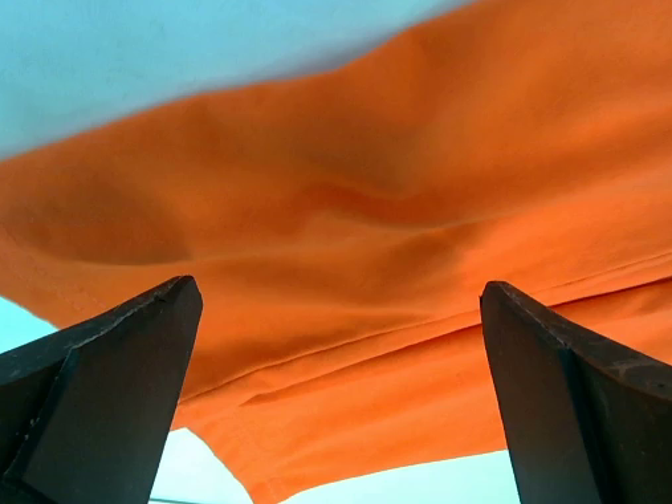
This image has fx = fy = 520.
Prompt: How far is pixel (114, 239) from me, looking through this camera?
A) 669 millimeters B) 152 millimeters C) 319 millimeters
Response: B

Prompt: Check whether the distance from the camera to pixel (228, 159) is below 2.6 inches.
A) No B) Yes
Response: A

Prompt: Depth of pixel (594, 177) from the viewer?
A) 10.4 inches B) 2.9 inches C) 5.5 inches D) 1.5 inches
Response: C

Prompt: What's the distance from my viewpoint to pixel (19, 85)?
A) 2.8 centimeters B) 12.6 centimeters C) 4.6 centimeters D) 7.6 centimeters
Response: B

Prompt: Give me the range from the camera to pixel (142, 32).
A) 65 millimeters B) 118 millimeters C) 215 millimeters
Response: B

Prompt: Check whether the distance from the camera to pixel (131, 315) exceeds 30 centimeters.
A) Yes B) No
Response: B

